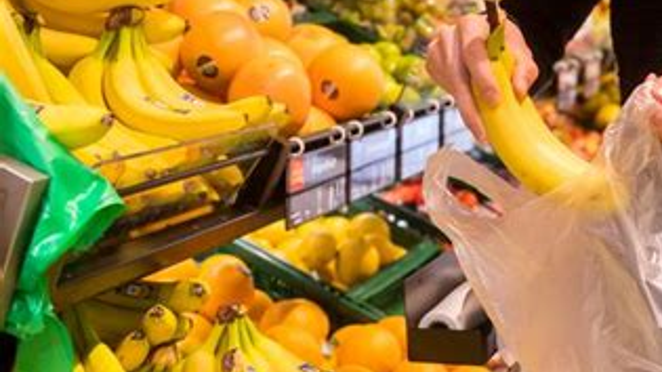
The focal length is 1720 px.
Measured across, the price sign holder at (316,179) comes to 0.07 m.
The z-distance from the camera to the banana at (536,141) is 1.60 m.
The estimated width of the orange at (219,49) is 0.07 m.
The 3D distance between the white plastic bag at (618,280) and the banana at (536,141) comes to 0.15 m.
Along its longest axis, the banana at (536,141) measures 0.19 m.
